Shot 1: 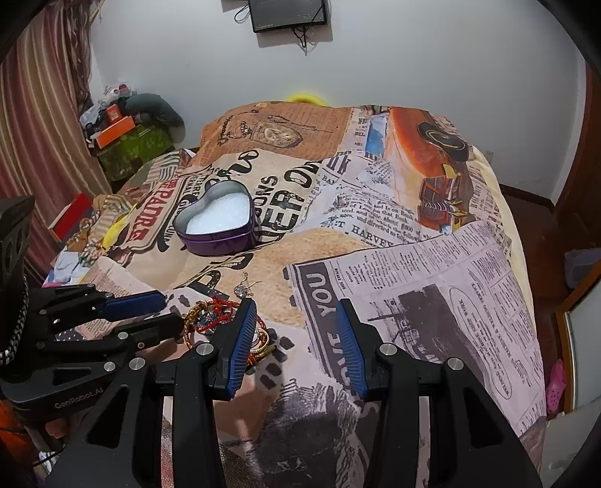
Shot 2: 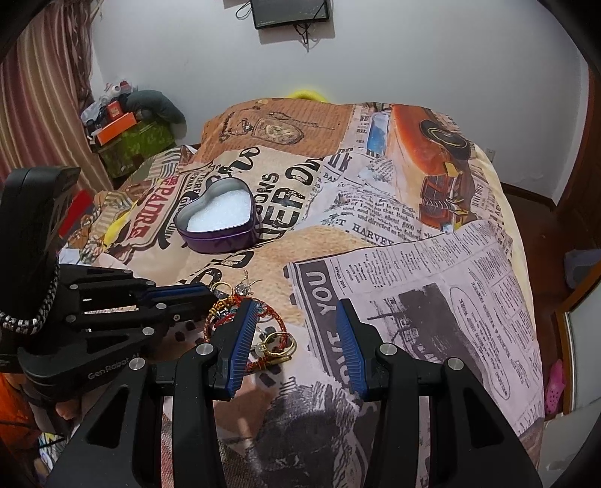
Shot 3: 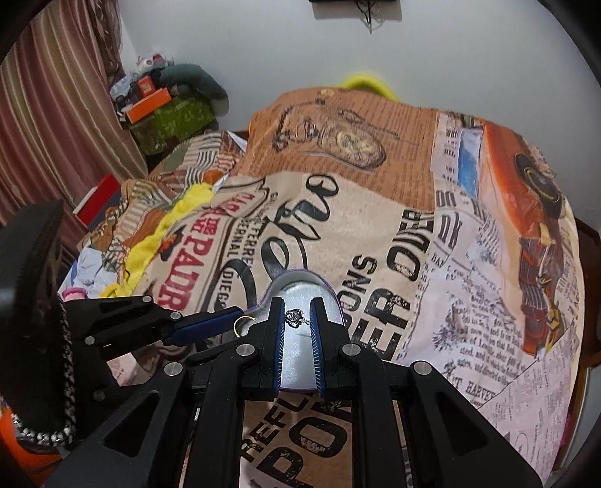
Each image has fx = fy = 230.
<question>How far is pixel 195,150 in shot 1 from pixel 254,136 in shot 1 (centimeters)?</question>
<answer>50.7 cm</answer>
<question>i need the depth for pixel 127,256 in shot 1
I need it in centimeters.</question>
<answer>24.1 cm</answer>
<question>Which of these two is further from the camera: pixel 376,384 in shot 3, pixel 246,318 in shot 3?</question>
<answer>pixel 246,318 in shot 3</answer>
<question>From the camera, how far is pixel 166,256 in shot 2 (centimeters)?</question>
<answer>25.3 cm</answer>
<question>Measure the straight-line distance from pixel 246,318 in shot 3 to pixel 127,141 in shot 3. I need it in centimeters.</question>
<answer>175.1 cm</answer>
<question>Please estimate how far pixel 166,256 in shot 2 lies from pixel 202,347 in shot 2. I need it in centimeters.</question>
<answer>21.8 cm</answer>
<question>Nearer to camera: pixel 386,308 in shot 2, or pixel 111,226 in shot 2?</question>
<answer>pixel 386,308 in shot 2</answer>
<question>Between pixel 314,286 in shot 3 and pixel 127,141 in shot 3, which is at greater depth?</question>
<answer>pixel 127,141 in shot 3</answer>
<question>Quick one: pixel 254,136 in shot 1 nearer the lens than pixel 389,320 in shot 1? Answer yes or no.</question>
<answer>no</answer>
